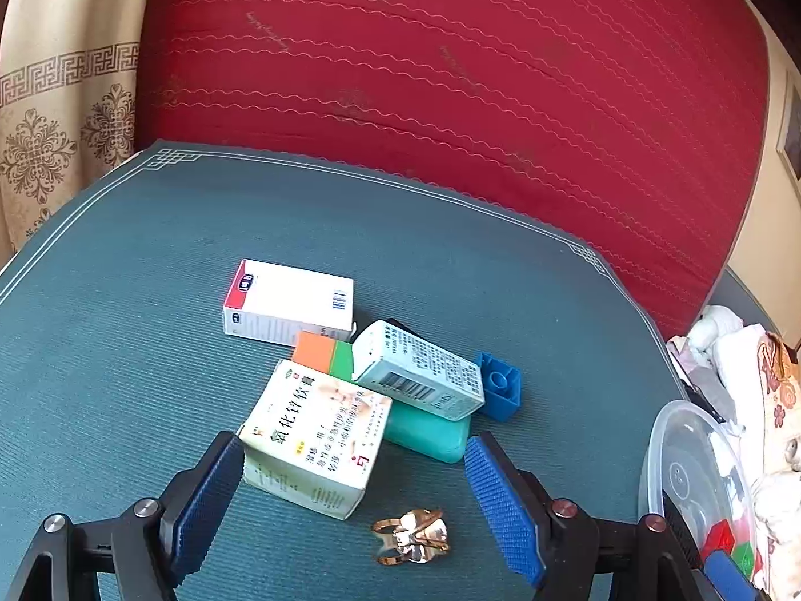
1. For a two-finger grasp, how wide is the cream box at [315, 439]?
about 4.8 cm
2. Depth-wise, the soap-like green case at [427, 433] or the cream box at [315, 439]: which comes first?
the cream box
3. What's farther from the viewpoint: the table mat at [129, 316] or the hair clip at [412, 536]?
the table mat
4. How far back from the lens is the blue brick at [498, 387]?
about 19.4 cm
